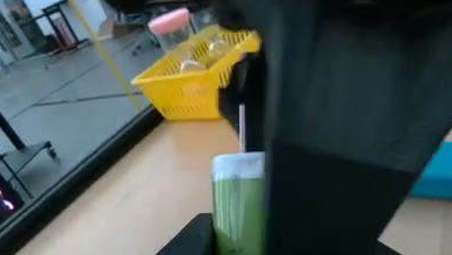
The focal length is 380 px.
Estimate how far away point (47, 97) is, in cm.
449.3
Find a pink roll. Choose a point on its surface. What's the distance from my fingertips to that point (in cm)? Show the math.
Where the fingertips would meet: pixel (265, 228), depth: about 11.0 cm
Pink roll: pixel (172, 20), depth: about 38.1 cm
Ahead = object depth - fingertip depth = 38.1 - 11.0 = 27.1 cm
Right of the fingertips: about -6.9 cm
Down from the fingertips: about -16.3 cm
Straight-line distance = sqrt(ahead^2 + right^2 + down^2) = sqrt(27.1^2 + (-6.9)^2 + (-16.3)^2) = 32.4 cm
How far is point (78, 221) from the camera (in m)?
0.314
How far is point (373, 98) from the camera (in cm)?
6.3
